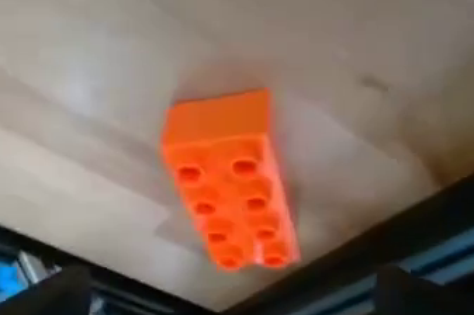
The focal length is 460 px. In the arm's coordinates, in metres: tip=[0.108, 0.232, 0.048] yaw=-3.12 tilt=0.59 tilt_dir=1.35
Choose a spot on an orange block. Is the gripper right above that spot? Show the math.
Orange block: at (231, 177)
Going straight down, the gripper lands at: (252, 164)
Offset right in the image ≈ -0.006 m
Offset up in the image ≈ -0.008 m
Image right, in the arm's axes = (cos(yaw), sin(yaw)) = (cos(-3.12), sin(-3.12)) = (-1.000, -0.022)
Image up, in the arm's axes = (-sin(yaw), cos(yaw)) = (0.022, -1.000)
Move = offset right · image right + offset up · image up = -0.006 · (-1.000, -0.022) + (-0.008) · (0.022, -1.000) = (0.006, 0.008) m
Goal = tip + move = (0.108, 0.232) + (0.006, 0.008) = (0.114, 0.240) m
Distance to move = √(0.006² + 0.008²) = 0.010 m
Lined up (within 0.02 m)? 0.010 < 0.02, so yes
